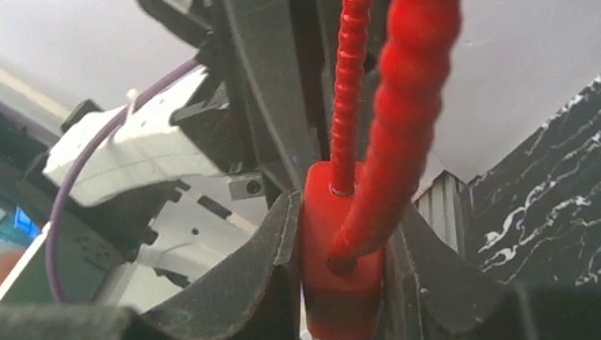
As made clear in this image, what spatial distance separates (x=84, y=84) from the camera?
0.86 metres

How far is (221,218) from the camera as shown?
1.854ft

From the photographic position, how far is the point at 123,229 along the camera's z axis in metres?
0.52

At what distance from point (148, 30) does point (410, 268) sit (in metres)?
0.75

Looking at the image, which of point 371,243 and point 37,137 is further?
point 37,137

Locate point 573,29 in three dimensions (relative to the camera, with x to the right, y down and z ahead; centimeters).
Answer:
(34.1, -17.5, 69.3)

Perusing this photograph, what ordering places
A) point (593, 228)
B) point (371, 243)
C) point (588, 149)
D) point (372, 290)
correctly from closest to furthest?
point (371, 243) → point (372, 290) → point (593, 228) → point (588, 149)

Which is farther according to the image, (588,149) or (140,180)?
(588,149)

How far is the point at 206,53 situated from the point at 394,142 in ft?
0.85

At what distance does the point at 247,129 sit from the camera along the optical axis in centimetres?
23.5

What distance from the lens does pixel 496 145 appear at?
778mm

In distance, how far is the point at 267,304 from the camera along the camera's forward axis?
8.4 centimetres

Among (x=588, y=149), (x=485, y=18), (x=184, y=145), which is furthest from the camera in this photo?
(x=485, y=18)

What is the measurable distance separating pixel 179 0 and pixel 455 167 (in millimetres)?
629

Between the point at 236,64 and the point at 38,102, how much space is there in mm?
726

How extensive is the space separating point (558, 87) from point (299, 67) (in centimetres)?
62.8

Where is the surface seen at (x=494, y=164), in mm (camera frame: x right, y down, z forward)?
(261, -7, 766)

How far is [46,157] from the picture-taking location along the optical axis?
0.49 metres

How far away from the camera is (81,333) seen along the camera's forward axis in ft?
0.12

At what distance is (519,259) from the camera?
614 mm

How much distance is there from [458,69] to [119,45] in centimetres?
45.6

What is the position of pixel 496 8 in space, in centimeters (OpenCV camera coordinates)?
(24.2, -19.9, 69.5)

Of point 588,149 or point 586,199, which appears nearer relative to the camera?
point 586,199
